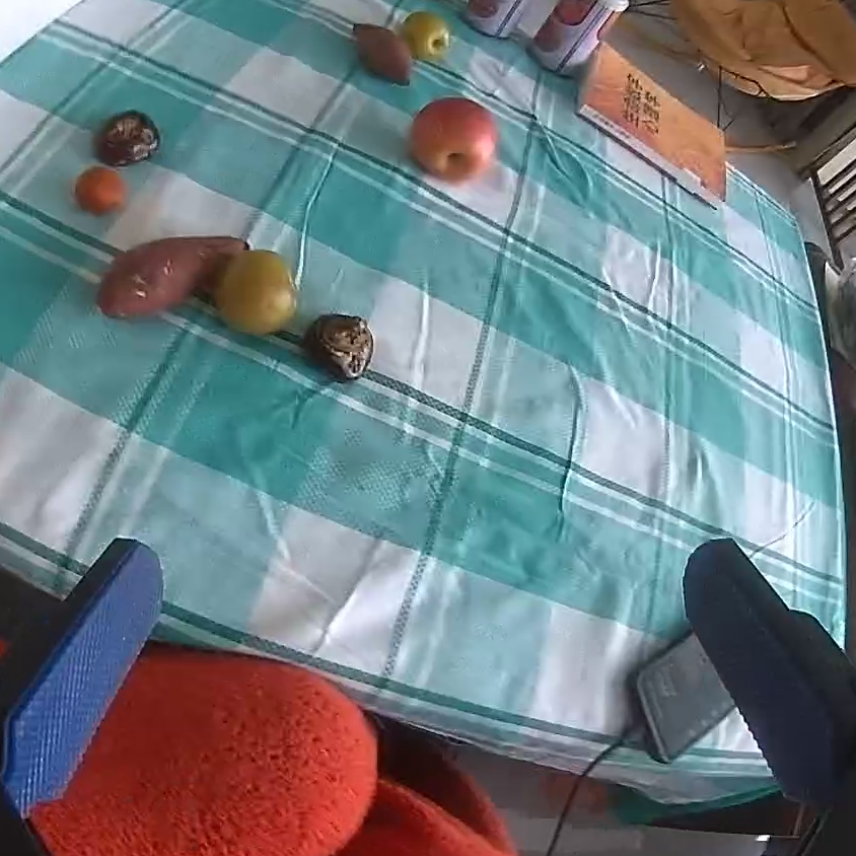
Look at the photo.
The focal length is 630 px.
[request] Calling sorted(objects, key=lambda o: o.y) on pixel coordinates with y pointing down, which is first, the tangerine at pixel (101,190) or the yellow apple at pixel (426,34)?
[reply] The yellow apple.
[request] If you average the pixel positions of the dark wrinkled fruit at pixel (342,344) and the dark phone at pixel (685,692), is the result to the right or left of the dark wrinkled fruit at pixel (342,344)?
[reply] Right.
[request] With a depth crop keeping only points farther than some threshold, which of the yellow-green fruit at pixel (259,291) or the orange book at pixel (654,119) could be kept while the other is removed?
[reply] The orange book.
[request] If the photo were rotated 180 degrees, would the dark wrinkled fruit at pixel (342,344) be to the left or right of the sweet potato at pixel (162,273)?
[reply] Left.
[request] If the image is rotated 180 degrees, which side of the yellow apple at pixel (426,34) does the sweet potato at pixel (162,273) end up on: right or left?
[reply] Right.
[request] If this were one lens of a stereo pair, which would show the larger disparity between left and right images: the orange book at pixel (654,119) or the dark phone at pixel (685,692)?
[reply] The dark phone.
